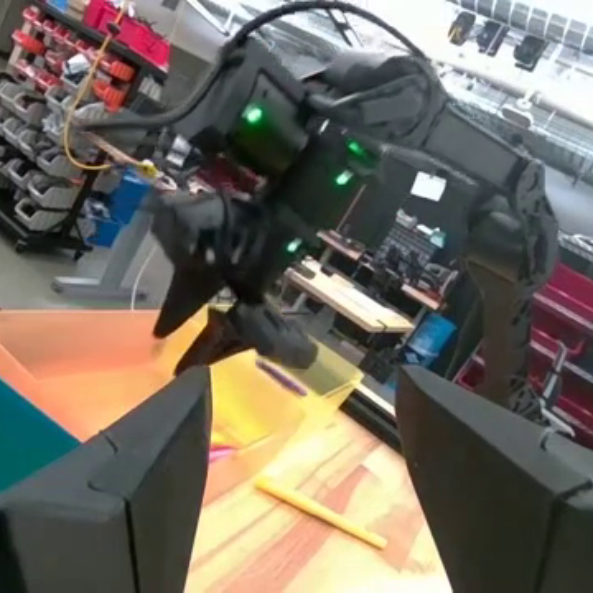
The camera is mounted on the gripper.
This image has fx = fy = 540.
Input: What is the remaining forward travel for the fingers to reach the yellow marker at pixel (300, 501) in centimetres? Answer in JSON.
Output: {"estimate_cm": 29.9}
